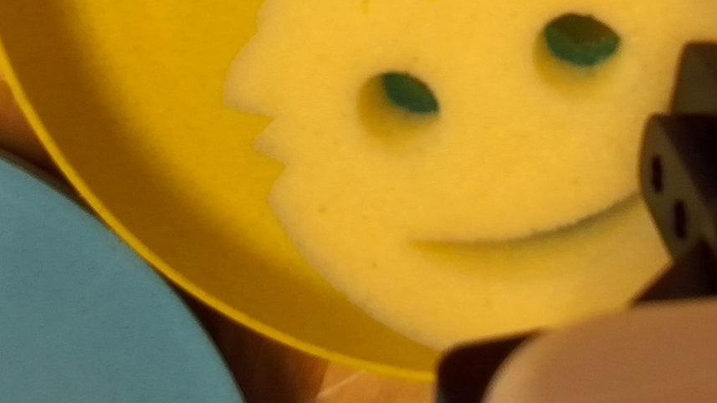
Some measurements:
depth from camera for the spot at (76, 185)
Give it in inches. 8.6
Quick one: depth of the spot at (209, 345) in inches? 9.4
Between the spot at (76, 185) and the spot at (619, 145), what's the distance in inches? 5.1
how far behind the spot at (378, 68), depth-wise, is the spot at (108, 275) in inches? 3.7
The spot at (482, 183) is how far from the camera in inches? 6.5
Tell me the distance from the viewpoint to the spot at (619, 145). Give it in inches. 6.3
